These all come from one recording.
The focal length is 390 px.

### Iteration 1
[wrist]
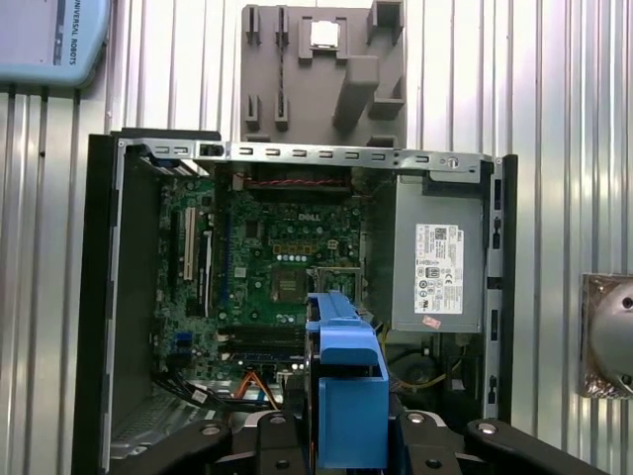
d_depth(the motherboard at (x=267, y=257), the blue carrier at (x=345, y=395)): 36 centimeters
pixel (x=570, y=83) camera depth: 52 centimeters
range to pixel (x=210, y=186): 48 centimeters

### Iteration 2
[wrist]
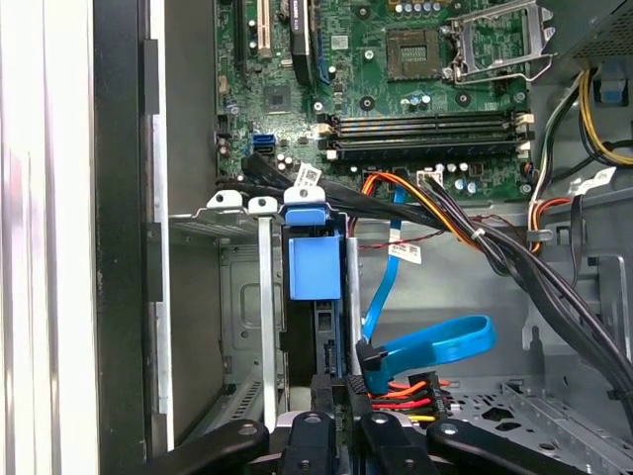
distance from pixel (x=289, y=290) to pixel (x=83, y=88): 30 centimeters

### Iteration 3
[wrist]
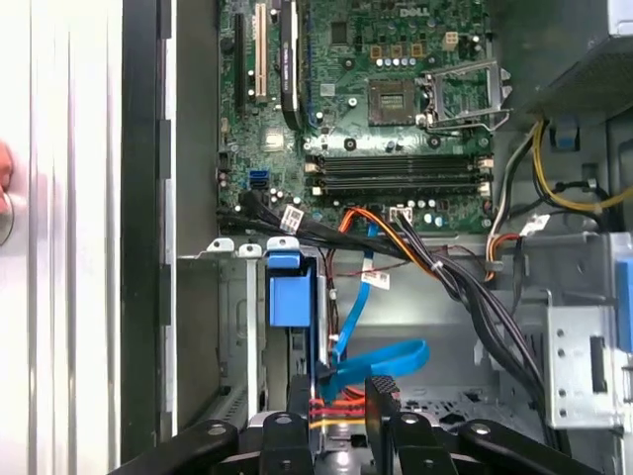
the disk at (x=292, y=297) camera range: 21 centimeters
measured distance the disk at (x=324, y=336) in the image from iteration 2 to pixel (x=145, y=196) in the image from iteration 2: 9 centimeters
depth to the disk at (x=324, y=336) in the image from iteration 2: 17 centimeters
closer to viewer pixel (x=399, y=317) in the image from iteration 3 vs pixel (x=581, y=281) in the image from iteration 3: Pixel (x=581, y=281) in the image from iteration 3
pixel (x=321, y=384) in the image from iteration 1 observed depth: 12 centimeters
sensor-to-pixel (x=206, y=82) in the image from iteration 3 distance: 31 centimeters
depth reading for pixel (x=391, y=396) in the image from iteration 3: 13 centimeters
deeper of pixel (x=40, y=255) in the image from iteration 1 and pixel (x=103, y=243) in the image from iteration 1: Pixel (x=40, y=255) in the image from iteration 1
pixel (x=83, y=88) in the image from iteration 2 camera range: 34 centimeters
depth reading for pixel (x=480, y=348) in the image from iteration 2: 17 centimeters
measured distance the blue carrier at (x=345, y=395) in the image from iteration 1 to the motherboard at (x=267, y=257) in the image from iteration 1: 37 centimeters
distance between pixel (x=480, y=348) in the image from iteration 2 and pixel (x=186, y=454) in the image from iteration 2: 13 centimeters
